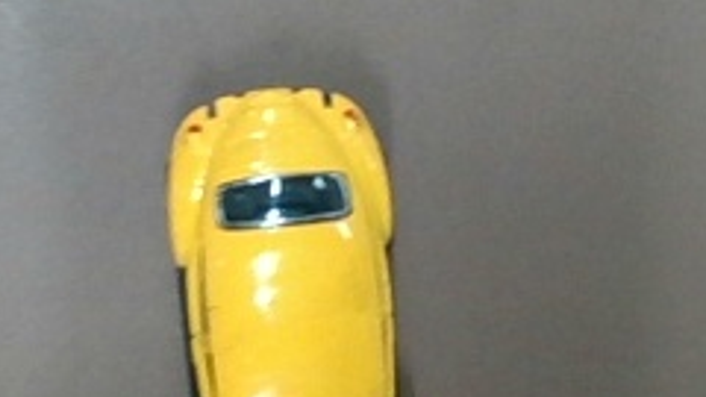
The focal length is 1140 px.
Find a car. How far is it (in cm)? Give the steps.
Pixel: (280, 210)
Opposite edges: (186, 338), (392, 322)
Span in the image = √((392 - 186)² + (338 - 322)²) = 207 px
True span ≈ 4.3 cm
Depth = focal length × true span / span in the image = 1140 × 4.3 / 207 = 23.7 cm
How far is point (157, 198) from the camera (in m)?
0.258
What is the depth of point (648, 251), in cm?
26.4
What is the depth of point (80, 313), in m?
0.260
